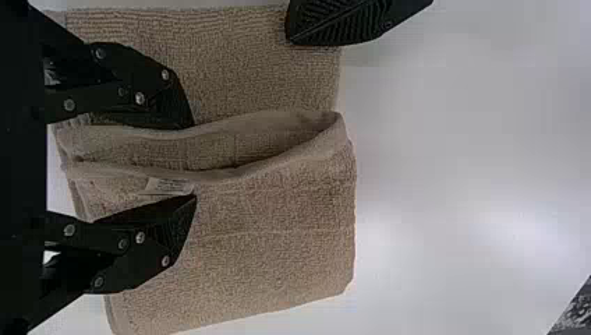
Which would the camera see as farther away: the spot at (349,97) or the spot at (195,49)? -> the spot at (349,97)
ok so the spot at (478,277) and the spot at (184,162), which one is further away from the camera in this shot -> the spot at (478,277)
From the spot at (349,97), how far is the spot at (184,162), in mm? -> around 126 mm
Tell me the distance from the viewpoint to the spot at (307,165). (in mm) -> around 209 mm
Work out how far the spot at (81,313) is from the camera's viewpoint. (in mm) -> around 248 mm
